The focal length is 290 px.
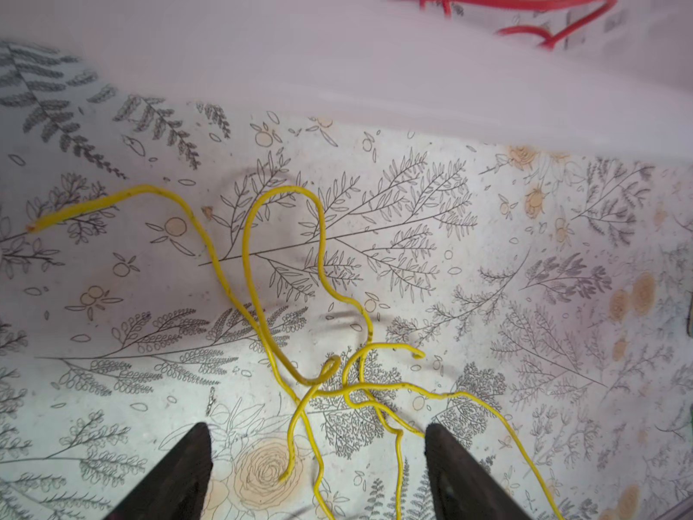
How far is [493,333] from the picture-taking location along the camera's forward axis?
0.215 metres

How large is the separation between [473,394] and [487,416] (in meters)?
0.024

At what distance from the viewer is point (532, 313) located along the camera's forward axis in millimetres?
232

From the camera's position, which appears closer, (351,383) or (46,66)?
(46,66)

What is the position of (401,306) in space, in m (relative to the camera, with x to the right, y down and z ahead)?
(0.032, 0.027, 0.179)

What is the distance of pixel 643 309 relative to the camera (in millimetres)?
301

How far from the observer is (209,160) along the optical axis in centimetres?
12.8

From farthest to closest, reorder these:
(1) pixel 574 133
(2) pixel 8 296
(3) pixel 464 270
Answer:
(1) pixel 574 133 > (3) pixel 464 270 > (2) pixel 8 296

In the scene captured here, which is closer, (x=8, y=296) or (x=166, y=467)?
(x=166, y=467)

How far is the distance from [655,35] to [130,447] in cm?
44.2

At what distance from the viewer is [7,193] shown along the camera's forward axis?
98 millimetres

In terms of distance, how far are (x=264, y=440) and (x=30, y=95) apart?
0.170 metres

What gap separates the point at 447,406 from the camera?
20.0 centimetres

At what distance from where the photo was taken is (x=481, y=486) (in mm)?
65

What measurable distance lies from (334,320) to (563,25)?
0.243 meters

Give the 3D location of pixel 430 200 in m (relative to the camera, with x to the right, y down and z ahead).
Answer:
(0.050, -0.033, 0.183)

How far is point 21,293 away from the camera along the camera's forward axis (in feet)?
0.329
